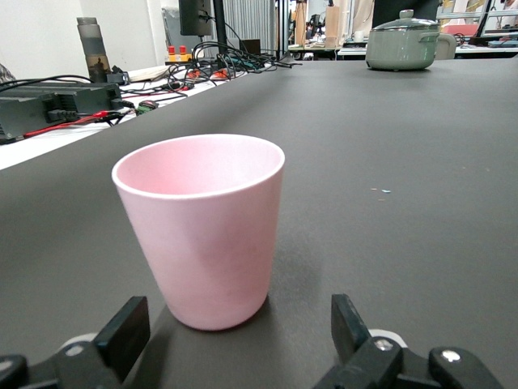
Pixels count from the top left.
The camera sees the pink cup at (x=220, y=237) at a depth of twelve centimetres.
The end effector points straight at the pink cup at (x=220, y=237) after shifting one centimetre to the left and five centimetres up.
